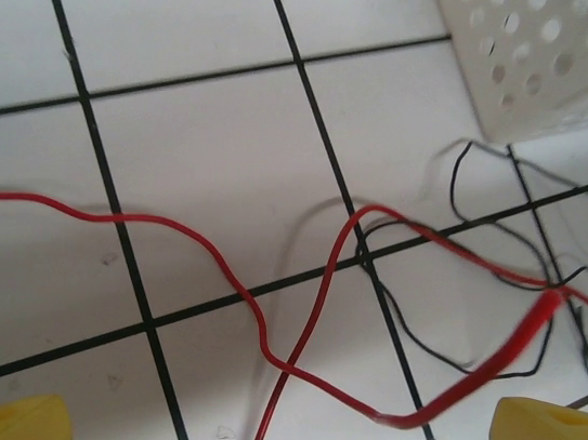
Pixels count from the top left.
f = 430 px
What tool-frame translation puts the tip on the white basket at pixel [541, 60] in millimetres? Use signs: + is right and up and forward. +111, +69, +130
